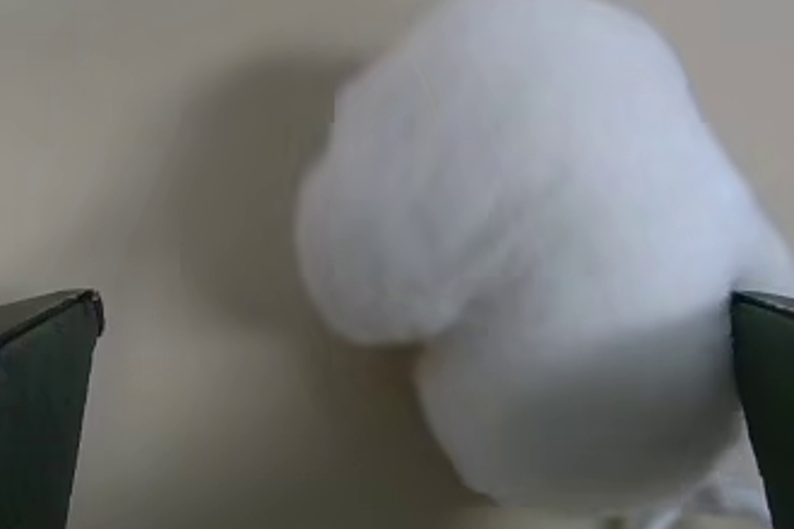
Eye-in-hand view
Query: depth of the small white fluffy pom-pom charm
Give it in mm. Tell me briefly.
Result: About 93 mm.
Query: For my lab report, what is the width of the small white fluffy pom-pom charm in mm? Tell me briefly.
Result: It measures about 56 mm.
